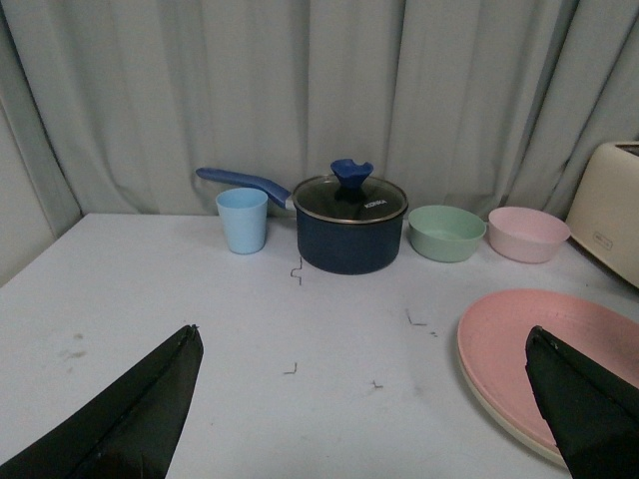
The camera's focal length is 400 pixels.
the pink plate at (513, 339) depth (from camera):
450 mm
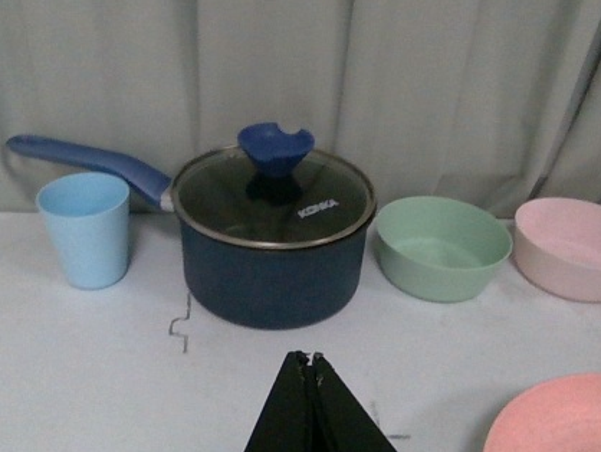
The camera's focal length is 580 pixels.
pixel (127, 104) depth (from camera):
505 mm
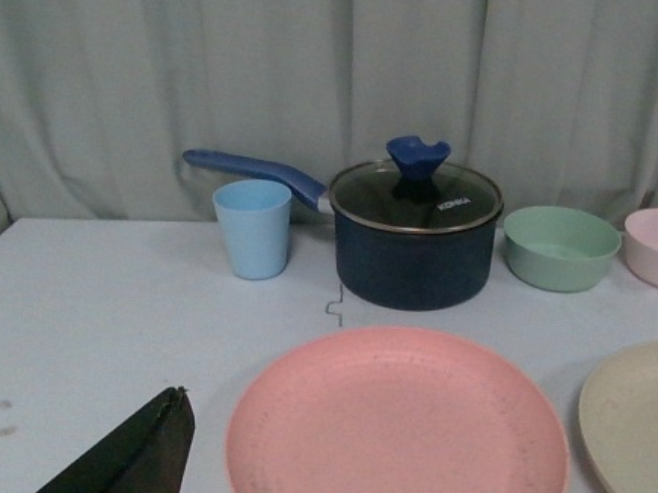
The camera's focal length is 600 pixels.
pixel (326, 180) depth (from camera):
675 mm
